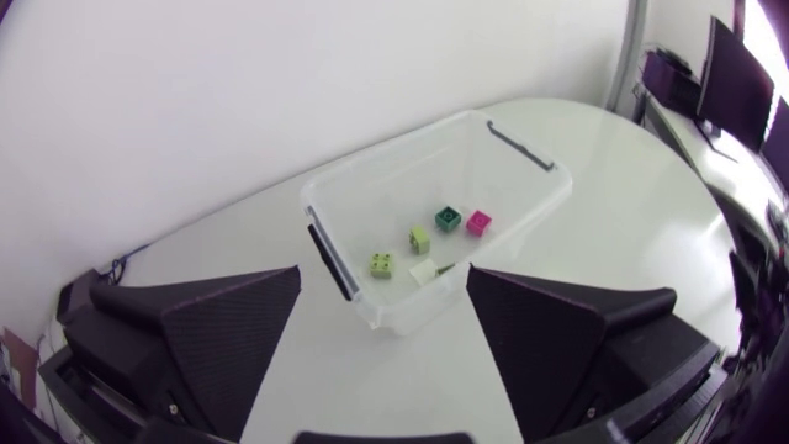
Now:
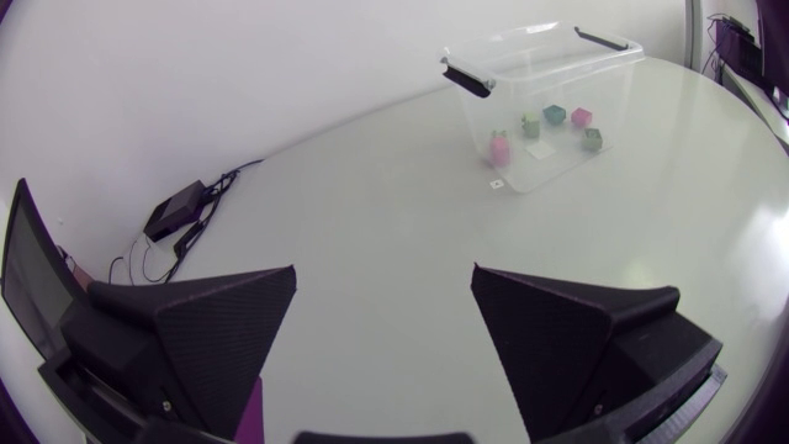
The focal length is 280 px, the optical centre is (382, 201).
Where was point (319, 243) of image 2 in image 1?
hidden
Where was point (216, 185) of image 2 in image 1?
[110, 273]
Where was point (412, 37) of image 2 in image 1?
[291, 109]
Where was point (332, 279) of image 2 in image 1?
hidden
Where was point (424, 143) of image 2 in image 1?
[303, 254]
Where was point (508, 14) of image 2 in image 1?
[410, 69]
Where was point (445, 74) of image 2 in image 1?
[312, 228]
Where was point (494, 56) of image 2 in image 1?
[379, 176]
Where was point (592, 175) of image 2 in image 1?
hidden
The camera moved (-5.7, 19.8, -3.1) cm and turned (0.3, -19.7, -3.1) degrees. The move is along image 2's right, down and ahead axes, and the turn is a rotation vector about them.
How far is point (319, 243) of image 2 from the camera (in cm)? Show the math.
Same point in image 1: hidden, so can't triangulate
Estimated depth ≈ 41.8 cm
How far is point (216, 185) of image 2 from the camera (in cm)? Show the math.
Same point in image 1: (110, 273)
Lens distortion: too large to triangulate
Estimated depth ≈ 68.9 cm
